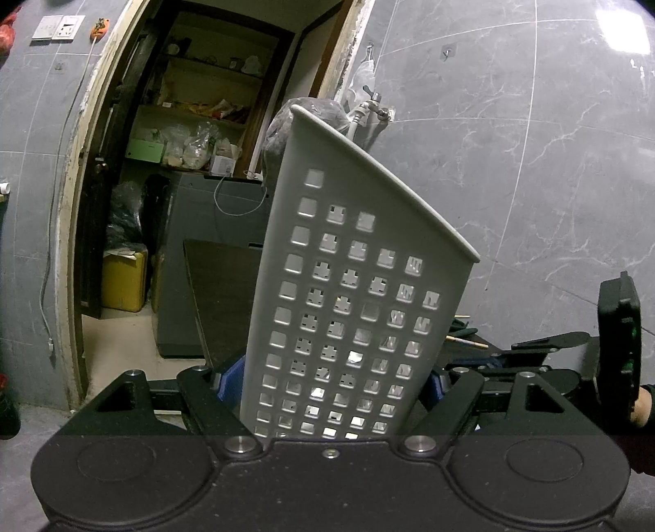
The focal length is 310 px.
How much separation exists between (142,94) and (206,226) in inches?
45.82

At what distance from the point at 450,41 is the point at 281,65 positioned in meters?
1.538

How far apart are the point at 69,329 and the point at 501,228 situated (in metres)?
1.228

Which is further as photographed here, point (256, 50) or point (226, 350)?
point (256, 50)

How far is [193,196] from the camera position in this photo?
3.693 feet

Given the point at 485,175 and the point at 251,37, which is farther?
the point at 251,37

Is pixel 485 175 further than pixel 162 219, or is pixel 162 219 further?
pixel 162 219

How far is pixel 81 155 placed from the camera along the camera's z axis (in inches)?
23.39

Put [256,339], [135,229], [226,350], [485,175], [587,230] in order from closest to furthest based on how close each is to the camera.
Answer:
[256,339]
[226,350]
[587,230]
[485,175]
[135,229]

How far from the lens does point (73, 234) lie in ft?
2.192

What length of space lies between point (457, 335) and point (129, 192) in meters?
1.843

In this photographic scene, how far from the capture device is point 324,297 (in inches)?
3.91

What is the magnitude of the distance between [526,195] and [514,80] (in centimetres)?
28.5

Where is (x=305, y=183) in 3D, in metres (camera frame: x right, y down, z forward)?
(-0.007, -0.029, 0.087)

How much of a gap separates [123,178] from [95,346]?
1.094m

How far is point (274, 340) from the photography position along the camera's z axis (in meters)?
0.105

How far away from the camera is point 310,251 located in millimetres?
94

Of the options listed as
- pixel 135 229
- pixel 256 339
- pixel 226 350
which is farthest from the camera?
pixel 135 229

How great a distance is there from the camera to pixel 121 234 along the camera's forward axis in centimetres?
143.7

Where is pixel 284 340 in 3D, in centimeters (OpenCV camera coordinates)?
(-1.6, 2.0, 10.4)

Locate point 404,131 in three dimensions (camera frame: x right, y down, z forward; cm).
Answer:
(20.9, -42.5, 77.5)

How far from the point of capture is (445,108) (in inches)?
25.63

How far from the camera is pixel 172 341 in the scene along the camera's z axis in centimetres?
130.4
